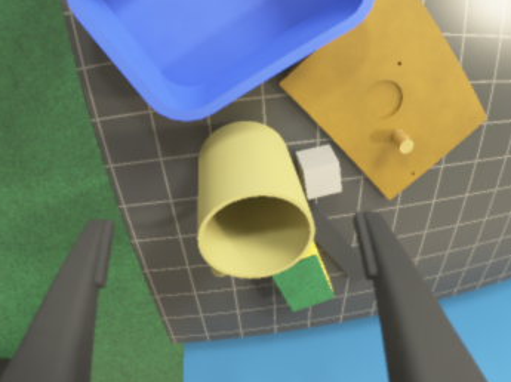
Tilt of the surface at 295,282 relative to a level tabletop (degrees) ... 0
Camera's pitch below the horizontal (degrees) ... 53
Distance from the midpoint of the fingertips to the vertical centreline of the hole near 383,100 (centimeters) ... 16.7
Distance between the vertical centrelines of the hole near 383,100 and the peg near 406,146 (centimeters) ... 4.4
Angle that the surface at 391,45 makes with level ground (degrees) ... 0
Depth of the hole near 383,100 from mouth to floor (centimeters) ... 0.4
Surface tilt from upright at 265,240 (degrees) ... 0
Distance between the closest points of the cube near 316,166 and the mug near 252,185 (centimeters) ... 0.8
